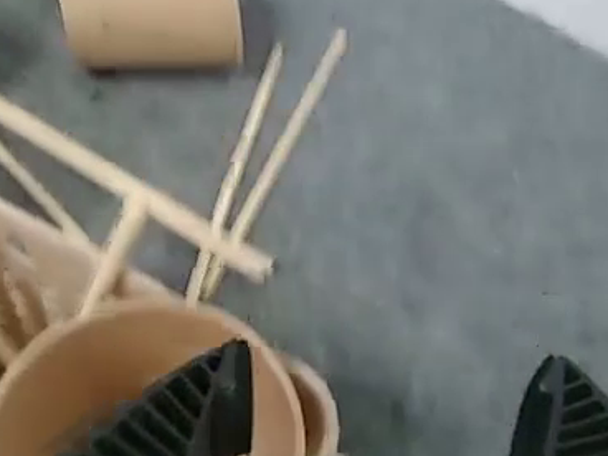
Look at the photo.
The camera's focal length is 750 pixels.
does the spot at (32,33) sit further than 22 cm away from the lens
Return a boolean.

True

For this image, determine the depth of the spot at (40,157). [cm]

About 39.0 cm.

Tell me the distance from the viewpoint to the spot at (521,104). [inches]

About 18.6 in.

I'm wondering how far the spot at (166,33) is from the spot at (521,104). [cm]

About 22.2 cm.

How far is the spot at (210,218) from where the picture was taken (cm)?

About 39.5 cm.

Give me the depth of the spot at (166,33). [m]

About 0.403 m.

